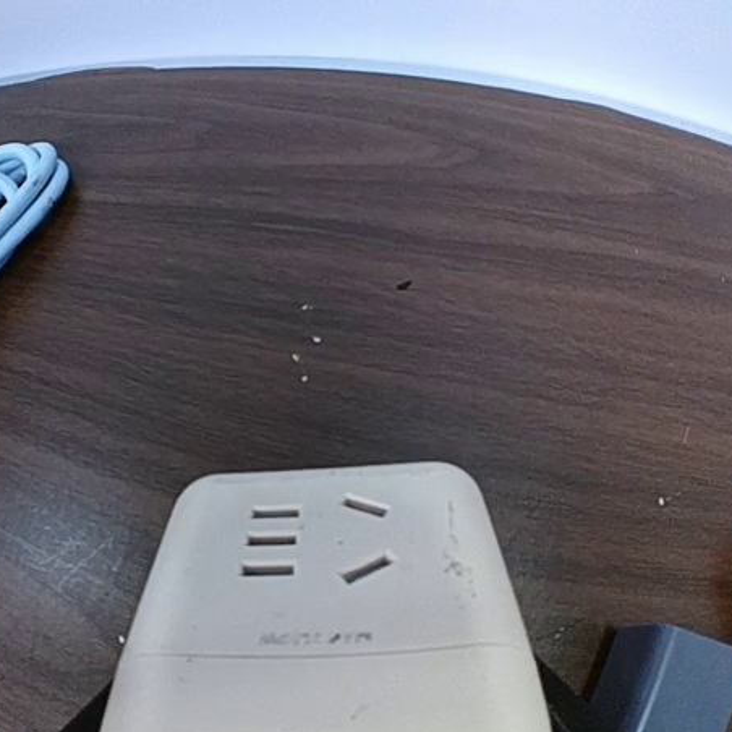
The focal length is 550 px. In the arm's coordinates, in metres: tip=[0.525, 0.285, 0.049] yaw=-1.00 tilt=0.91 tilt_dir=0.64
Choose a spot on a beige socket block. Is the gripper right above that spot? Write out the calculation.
Beige socket block: at (324, 632)
Going straight down, the gripper lands at: (332, 679)
Gap right in the image ≈ 0.002 m
Gap up in the image ≈ 0.007 m
Image right, in the arm's axes = (cos(yaw), sin(yaw)) = (cos(-1.00), sin(-1.00)) = (0.540, -0.841)
Image up, in the arm's axes = (-sin(yaw), cos(yaw)) = (0.841, 0.540)
Move = gap right × image right + gap up × image up = 0.002 × (0.540, -0.841) + 0.007 × (0.841, 0.540) = (0.007, 0.002) m
New position = tip + move = (0.525, 0.285) + (0.007, 0.002) = (0.532, 0.287) m
Distance to move = √(0.007² + 0.002²) = 0.007 m
Lined up (within 0.02 m)? 0.007 < 0.02, so yes
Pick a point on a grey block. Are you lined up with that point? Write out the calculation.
Grey block: at (668, 693)
Going straight down, the gripper lands at: (332, 679)
Gap right in the image ≈ 0.069 m
Gap up in the image ≈ -0.012 m
Image right, in the arm's axes = (cos(yaw), sin(yaw)) = (cos(-1.00), sin(-1.00)) = (0.540, -0.841)
Image up, in the arm's axes = (-sin(yaw), cos(yaw)) = (0.841, 0.540)
Move = gap right × image right + gap up × image up = 0.069 × (0.540, -0.841) + (-0.012) × (0.841, 0.540) = (0.027, -0.065) m
New position = tip + move = (0.525, 0.285) + (0.027, -0.065) = (0.552, 0.220) m
Distance to move = √(0.027² + (-0.065)²) = 0.070 m
Lined up (within 0.02 m)? 0.070 ≥ 0.02, so no
